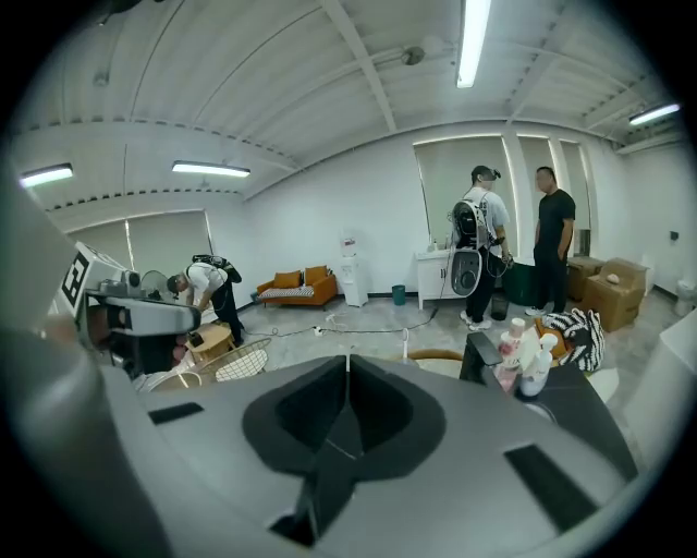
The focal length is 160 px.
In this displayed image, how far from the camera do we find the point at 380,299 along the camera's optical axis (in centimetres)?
285.5

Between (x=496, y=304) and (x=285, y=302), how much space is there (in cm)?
335.1

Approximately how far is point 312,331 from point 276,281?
1838 mm

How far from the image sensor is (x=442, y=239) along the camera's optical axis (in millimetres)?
2336

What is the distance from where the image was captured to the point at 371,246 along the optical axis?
8.997 feet

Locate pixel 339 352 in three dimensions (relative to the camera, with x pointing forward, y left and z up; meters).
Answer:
(1.691, 0.102, -0.815)

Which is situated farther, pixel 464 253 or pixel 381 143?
pixel 381 143

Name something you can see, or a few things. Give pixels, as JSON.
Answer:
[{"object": "counter", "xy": [577, 409]}, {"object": "bottles", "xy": [514, 352]}]

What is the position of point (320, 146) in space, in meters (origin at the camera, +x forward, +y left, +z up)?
(2.349, 0.474, 2.229)

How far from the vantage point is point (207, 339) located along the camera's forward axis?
1387mm

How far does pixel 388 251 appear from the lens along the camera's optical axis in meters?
2.659

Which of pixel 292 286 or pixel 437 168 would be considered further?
pixel 292 286

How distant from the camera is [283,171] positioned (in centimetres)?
278.1

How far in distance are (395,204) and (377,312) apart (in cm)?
170.6

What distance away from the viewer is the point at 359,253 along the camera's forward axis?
2851mm

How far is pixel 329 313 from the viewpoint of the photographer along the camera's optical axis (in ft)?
8.776

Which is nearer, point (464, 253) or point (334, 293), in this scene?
point (464, 253)

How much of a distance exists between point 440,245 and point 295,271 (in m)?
2.748
